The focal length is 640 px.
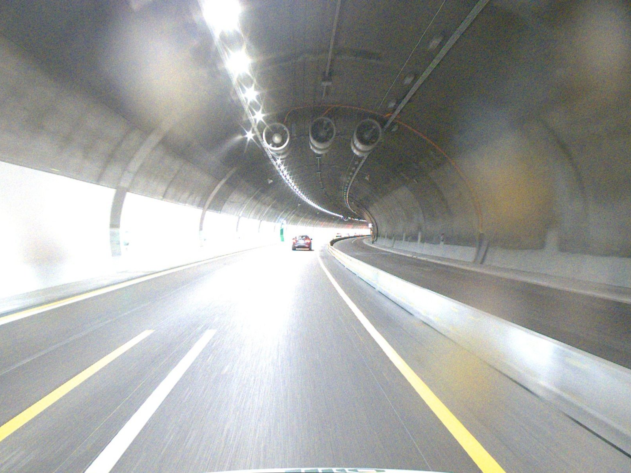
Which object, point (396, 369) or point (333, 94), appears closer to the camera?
point (396, 369)

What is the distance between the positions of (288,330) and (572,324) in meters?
5.00

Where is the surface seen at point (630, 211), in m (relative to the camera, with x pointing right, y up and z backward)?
(9.34, 0.70, -19.07)

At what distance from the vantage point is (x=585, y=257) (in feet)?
71.4

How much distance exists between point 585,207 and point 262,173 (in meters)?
37.1

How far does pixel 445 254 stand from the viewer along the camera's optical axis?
1665 inches

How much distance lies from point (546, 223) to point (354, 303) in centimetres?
1424

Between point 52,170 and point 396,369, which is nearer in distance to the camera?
point 396,369

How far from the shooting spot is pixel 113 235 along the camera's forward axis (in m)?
24.1

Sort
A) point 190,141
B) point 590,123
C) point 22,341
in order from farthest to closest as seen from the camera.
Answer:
point 190,141 > point 590,123 > point 22,341

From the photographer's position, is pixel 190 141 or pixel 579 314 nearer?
pixel 579 314

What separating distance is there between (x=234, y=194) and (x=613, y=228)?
3673 centimetres

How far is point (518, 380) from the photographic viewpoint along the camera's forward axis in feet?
22.3

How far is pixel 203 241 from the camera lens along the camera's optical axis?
45105 millimetres

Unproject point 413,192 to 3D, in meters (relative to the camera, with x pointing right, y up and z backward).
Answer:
(7.86, 3.39, -51.14)

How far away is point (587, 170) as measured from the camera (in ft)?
69.4

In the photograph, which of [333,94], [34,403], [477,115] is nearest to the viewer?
[34,403]

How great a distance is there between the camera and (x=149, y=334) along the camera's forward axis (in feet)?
31.2

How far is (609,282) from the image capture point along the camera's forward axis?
19.6 meters

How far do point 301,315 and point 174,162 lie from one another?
19203 mm

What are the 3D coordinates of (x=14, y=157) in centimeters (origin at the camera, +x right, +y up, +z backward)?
(-709, 179, -1486)

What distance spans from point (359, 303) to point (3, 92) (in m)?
8.61

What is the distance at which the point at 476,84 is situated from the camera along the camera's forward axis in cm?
2339
